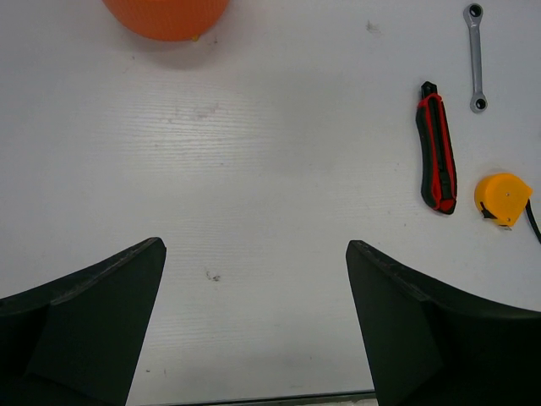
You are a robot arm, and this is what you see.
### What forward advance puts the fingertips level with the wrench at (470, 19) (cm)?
36.5 cm

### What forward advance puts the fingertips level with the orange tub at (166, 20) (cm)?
26.8 cm

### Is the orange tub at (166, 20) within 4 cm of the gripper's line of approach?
No

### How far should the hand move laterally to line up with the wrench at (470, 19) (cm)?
Right: 25.9 cm

